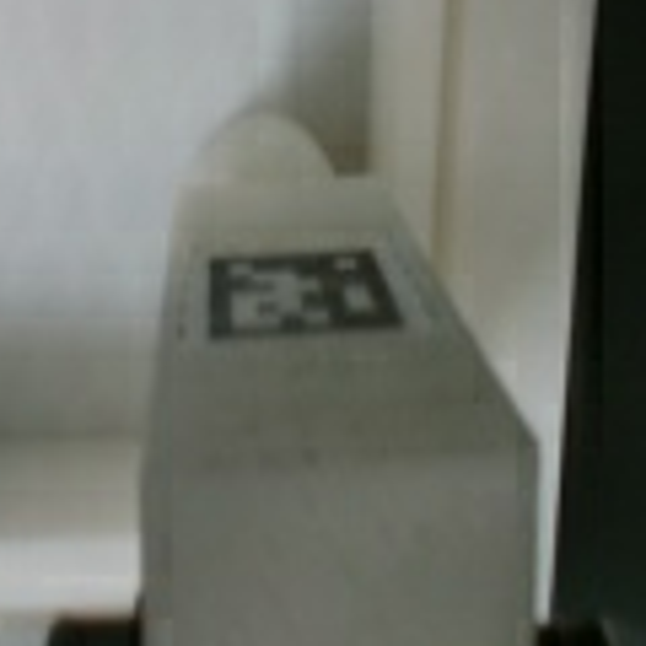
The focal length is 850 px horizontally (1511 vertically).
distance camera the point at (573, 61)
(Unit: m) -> That's 0.133 meters.
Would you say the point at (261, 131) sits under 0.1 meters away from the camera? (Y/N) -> N.
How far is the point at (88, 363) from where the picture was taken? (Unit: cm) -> It's 15.6 centimeters away.
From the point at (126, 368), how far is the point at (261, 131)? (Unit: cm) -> It's about 3.6 centimeters.
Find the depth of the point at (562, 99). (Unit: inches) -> It's roughly 5.3 inches from the lens.
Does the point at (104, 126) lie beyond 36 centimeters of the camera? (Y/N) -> N.
